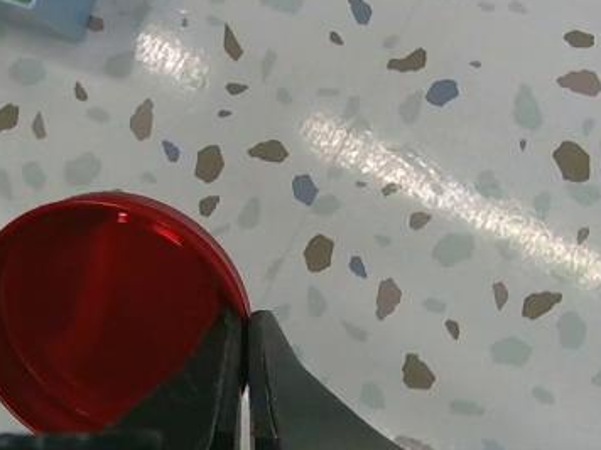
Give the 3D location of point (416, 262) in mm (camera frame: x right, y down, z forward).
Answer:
(57, 19, 333)

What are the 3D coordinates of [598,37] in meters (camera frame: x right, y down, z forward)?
(0.141, -0.089, 0.328)

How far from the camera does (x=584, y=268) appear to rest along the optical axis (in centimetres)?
33.2

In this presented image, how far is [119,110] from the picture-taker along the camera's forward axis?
33.4cm

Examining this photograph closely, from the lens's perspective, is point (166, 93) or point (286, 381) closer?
point (286, 381)

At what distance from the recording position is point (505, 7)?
329mm

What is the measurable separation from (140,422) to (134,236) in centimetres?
6.9

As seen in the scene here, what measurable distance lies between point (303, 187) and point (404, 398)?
0.12 meters

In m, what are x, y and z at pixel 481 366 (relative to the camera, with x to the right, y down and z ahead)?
(0.090, 0.071, 0.334)

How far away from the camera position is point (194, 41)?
332 mm

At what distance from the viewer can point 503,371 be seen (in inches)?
13.15

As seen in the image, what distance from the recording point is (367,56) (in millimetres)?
331

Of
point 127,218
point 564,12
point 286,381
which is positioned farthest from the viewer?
point 564,12

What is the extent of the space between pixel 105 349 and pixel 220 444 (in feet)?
0.28

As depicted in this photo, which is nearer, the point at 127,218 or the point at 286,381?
the point at 286,381

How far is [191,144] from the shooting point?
33.4 cm

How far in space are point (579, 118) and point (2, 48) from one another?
290 mm

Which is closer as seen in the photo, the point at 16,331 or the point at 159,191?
the point at 16,331

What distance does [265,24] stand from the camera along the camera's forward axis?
33.1cm

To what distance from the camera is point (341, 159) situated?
0.33m

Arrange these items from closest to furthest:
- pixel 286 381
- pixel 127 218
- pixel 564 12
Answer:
pixel 286 381 < pixel 127 218 < pixel 564 12

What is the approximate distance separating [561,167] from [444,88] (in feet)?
0.22

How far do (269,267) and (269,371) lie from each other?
231 mm
